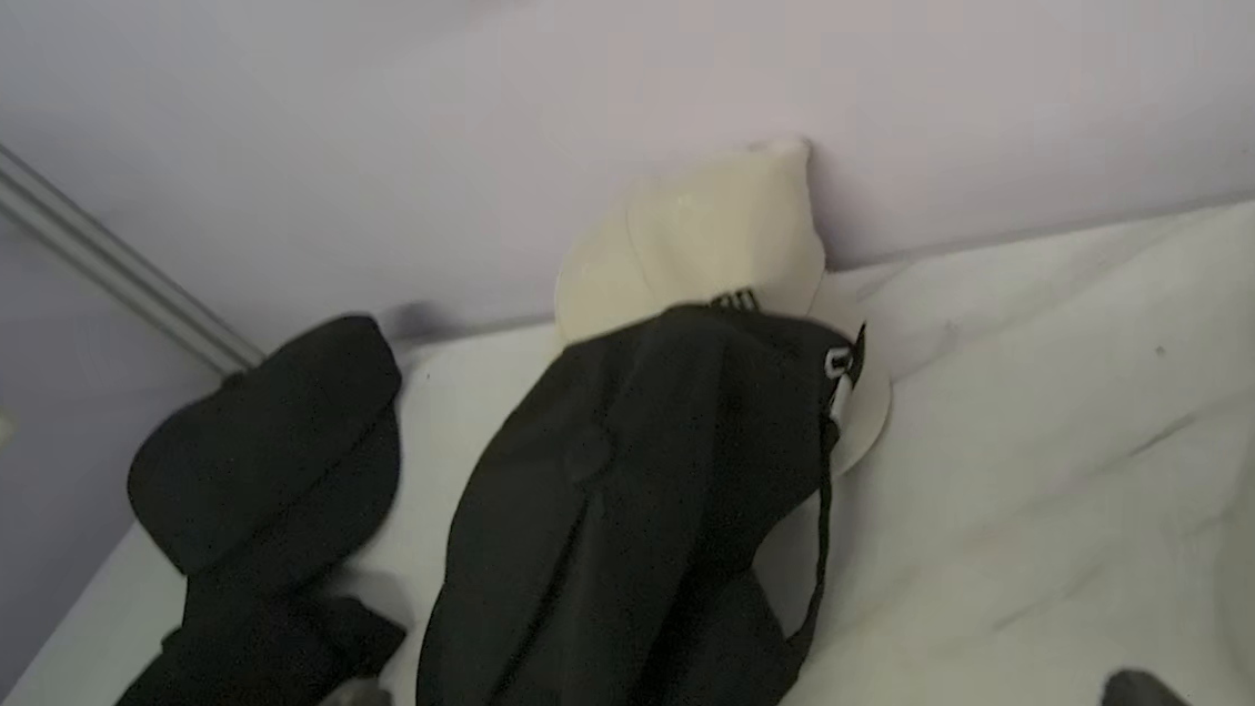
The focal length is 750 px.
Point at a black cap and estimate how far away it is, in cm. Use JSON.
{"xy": [605, 661], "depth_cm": 22.5}
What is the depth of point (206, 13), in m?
0.463
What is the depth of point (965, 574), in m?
0.297
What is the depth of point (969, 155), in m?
0.392
